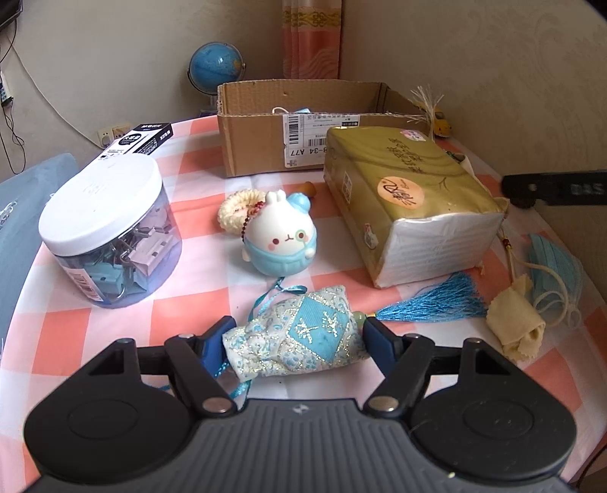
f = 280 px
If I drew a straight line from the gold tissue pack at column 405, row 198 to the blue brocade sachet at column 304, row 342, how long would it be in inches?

Close to 3.9 inches.

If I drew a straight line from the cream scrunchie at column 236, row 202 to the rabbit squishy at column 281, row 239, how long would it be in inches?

Close to 3.2 inches.

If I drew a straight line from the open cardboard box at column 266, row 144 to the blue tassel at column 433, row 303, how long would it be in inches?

Close to 7.8 inches.

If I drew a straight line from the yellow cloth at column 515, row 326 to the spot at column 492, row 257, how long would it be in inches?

Close to 3.4 inches.

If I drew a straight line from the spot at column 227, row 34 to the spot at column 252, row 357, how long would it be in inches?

Close to 48.8 inches.

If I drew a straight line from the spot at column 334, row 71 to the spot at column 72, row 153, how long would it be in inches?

Close to 49.1 inches.

